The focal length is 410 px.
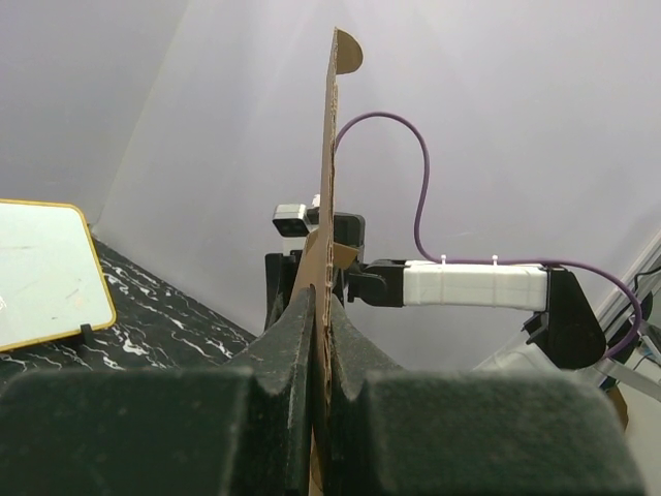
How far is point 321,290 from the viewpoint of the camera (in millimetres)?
130

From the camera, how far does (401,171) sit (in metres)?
0.797

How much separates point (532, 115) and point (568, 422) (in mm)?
832

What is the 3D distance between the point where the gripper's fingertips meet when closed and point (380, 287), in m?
0.394

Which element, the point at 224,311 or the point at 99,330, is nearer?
the point at 99,330

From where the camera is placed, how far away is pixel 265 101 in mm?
824

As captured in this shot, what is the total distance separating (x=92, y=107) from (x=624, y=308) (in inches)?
42.03

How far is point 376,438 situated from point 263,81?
2.858ft

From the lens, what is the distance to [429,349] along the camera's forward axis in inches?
34.17

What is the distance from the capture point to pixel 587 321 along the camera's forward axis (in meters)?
0.474

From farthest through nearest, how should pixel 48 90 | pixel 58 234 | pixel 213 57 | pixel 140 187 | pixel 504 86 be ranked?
pixel 140 187
pixel 213 57
pixel 504 86
pixel 48 90
pixel 58 234

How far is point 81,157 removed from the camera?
0.799 metres

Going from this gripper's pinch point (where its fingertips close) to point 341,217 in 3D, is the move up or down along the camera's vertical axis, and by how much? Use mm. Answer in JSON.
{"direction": "up", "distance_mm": 65}

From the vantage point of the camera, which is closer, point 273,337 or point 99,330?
point 273,337

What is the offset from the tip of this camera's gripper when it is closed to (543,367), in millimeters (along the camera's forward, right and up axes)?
(343, 273, -124)

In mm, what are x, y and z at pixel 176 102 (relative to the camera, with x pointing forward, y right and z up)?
(865, -316, 318)

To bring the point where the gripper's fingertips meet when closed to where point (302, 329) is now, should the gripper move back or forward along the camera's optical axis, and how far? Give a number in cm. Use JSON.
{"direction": "back", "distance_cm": 4.5}

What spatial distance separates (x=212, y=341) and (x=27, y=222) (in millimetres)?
358

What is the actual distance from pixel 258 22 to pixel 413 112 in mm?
355

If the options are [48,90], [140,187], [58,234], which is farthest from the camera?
[140,187]

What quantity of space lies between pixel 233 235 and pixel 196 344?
0.262 m

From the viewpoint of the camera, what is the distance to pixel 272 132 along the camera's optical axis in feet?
2.737

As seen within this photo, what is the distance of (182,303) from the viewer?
832 millimetres

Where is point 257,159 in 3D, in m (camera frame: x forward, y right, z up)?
(0.851, -0.137, 0.191)

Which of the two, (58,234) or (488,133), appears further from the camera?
(488,133)

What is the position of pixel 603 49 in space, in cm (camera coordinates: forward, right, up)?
(69.1, 48.5, 34.8)

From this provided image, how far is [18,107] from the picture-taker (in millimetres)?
626
